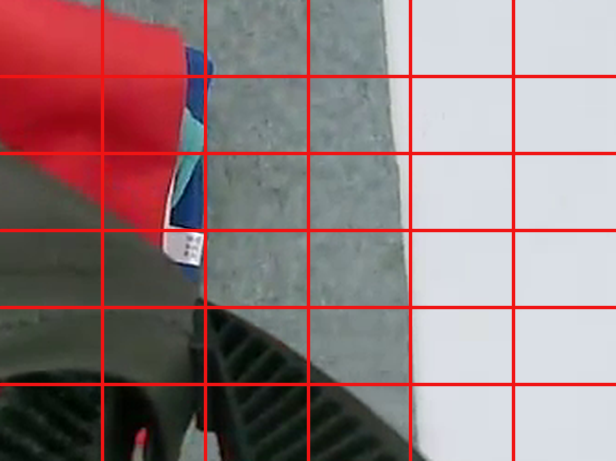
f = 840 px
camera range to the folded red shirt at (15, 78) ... 11.1 in
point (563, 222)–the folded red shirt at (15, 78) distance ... 12.3 in
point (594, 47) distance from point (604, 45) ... 0.2 in
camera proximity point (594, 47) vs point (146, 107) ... point (146, 107)
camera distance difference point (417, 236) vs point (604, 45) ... 3.2 in
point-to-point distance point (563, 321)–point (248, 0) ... 9.9 in
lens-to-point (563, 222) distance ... 18.7 in
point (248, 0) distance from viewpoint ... 18.9 in
